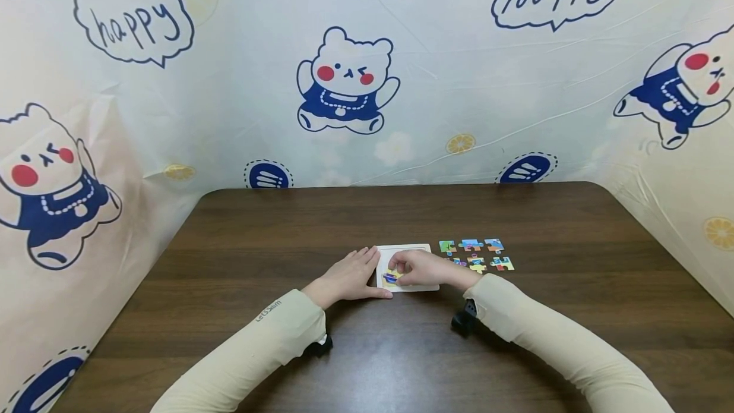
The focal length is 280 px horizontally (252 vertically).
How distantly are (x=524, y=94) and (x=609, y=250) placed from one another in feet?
1.25

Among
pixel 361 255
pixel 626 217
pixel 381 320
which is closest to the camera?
pixel 381 320

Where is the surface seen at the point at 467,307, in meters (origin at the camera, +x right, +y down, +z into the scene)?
(0.141, 0.157, 0.385)

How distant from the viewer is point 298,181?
715 millimetres

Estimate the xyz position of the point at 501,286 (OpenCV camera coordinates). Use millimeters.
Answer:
(182, 121, 371)

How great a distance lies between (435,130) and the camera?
0.59 m

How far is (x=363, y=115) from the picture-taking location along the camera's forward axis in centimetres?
56.3

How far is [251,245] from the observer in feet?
1.91

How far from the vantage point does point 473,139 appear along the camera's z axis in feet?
1.96

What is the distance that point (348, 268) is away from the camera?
0.45m

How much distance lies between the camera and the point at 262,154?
670 mm

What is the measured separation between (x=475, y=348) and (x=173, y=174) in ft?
2.29

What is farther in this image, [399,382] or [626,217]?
[626,217]

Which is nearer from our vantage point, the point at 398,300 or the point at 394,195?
the point at 398,300

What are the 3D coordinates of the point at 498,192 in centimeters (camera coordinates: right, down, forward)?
(33.7, -4.0, 70.3)

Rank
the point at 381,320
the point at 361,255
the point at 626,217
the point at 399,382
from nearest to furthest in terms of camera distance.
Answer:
1. the point at 399,382
2. the point at 381,320
3. the point at 361,255
4. the point at 626,217

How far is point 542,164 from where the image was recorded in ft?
2.18

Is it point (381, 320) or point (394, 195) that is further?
point (394, 195)

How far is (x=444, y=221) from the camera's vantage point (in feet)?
2.03

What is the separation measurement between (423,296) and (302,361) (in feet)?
0.72

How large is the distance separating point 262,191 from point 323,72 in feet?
1.27

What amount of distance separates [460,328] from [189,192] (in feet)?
2.21

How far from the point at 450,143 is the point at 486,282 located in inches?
13.96
